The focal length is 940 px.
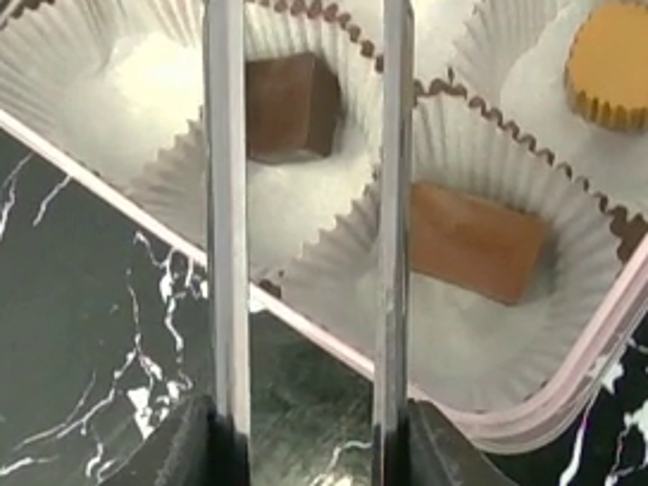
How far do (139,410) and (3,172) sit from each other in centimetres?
9.4

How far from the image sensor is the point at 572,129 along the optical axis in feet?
0.791

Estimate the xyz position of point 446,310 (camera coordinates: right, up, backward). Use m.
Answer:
(0.031, -0.018, -0.240)

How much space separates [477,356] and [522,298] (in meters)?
0.018

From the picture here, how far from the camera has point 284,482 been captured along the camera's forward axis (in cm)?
24.6

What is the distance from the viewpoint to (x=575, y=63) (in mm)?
231

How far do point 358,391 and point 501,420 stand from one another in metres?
0.069

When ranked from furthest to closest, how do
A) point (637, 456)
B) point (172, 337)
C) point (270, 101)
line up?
point (172, 337) → point (270, 101) → point (637, 456)

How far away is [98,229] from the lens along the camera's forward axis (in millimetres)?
284

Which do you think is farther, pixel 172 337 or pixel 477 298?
pixel 172 337

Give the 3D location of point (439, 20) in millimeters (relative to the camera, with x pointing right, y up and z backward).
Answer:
(31, 59, -251)

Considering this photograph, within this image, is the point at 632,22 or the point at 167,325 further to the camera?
the point at 167,325

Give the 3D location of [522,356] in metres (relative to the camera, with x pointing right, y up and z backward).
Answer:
(0.049, -0.028, -0.231)

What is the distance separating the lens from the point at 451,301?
0.787ft

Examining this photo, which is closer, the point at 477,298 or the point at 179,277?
the point at 477,298

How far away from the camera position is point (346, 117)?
0.250 meters

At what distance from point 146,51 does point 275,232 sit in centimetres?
6.8

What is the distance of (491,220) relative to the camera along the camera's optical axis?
226mm

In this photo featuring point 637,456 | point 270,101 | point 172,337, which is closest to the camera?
point 637,456

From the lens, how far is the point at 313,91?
0.244 meters

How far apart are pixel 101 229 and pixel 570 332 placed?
144mm

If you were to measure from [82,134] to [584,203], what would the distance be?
14.0 centimetres

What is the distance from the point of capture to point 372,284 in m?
0.242
